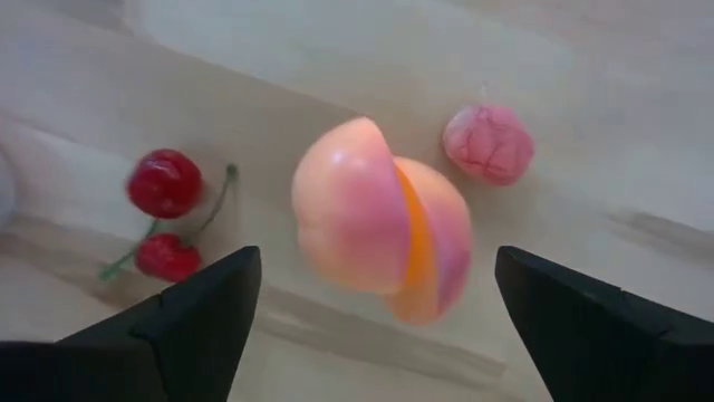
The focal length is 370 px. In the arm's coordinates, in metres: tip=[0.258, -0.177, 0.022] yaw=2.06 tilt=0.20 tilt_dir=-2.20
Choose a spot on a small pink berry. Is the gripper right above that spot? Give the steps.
Small pink berry: at (489, 142)
Spot straight below the gripper: (390, 263)
Gap right in the image ≈ 0.030 m
Gap up in the image ≈ 0.036 m
Image right, in the arm's axes = (cos(yaw), sin(yaw)) = (cos(2.06), sin(2.06)) = (-0.470, 0.883)
Image up, in the arm's axes = (-sin(yaw), cos(yaw)) = (-0.883, -0.470)
Move = gap right * image right + gap up * image up = 0.030 * (-0.470, 0.883) + 0.036 * (-0.883, -0.470) = (-0.046, 0.010) m
New position = tip + move = (0.258, -0.177) + (-0.046, 0.010) = (0.212, -0.167) m
Distance to move = sqrt((-0.046)^2 + 0.010^2) = 0.047 m
Lined up (within 0.02 m)? 0.047 >= 0.02, so no
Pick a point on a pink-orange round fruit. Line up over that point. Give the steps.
Pink-orange round fruit: at (380, 223)
Spot straight below the gripper: (390, 263)
Gap right in the image ≈ -0.003 m
Gap up in the image ≈ 0.014 m
Image right, in the arm's axes = (cos(yaw), sin(yaw)) = (cos(2.06), sin(2.06)) = (-0.470, 0.883)
Image up, in the arm's axes = (-sin(yaw), cos(yaw)) = (-0.883, -0.470)
Move = gap right * image right + gap up * image up = -0.003 * (-0.470, 0.883) + 0.014 * (-0.883, -0.470) = (-0.011, -0.009) m
New position = tip + move = (0.258, -0.177) + (-0.011, -0.009) = (0.247, -0.186) m
Distance to move = sqrt((-0.011)^2 + (-0.009)^2) = 0.014 m
Lined up before the move (within 0.02 m)? 0.014 < 0.02, so yes
